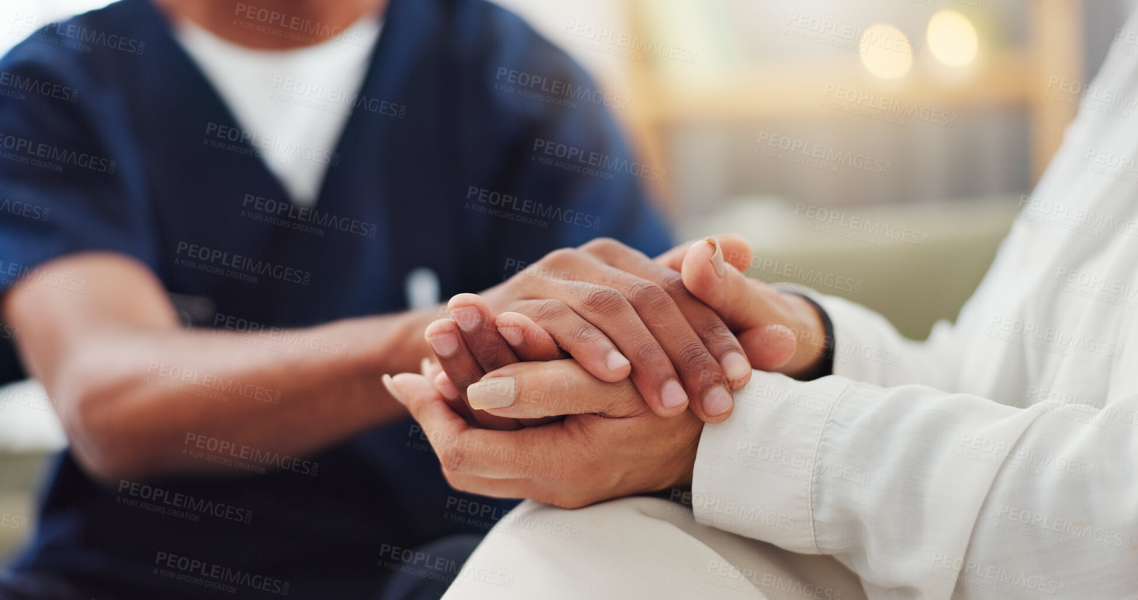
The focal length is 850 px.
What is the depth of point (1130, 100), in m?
0.678
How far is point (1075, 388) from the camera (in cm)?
54.5
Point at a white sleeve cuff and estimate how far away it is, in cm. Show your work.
Pixel: (765, 460)
Opposite edges: (740, 533), (794, 380)
Apparent span = √((794 - 740)² + (533 - 380)²) = 162 px
Actual span ≈ 9.5 cm
Distance from the camera = focal length × actual span / apparent span = 850 × 9.5 / 162 = 49.8 cm
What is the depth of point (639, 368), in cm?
52.3
